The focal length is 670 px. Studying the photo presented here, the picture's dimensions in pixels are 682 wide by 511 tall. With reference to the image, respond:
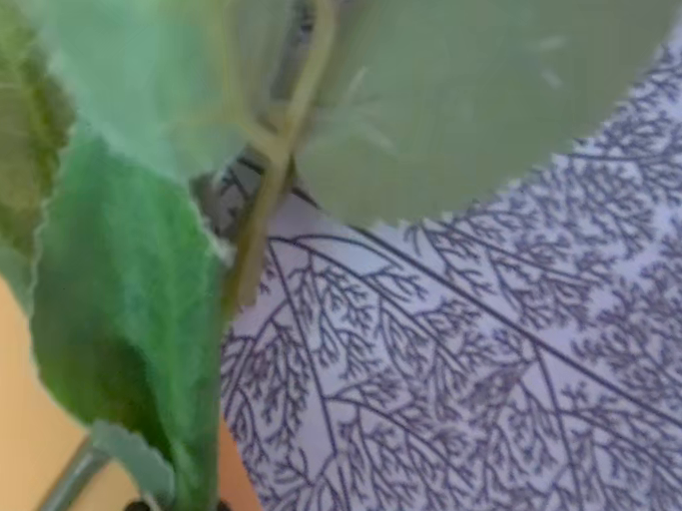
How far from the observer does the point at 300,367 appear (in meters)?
0.103

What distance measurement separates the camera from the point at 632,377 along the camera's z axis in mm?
116

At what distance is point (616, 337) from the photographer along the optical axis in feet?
0.375

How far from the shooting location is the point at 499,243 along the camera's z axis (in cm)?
10.8

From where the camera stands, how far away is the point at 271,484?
0.104 meters

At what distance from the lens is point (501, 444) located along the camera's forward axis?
11.2cm

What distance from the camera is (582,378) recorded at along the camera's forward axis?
0.114 m

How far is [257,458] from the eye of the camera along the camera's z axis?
10.3 cm

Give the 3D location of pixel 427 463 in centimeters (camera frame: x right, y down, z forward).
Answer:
(1.1, 2.8, 11.0)

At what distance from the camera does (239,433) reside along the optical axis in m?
0.102

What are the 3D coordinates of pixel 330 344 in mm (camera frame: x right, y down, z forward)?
(-3, 12, 104)
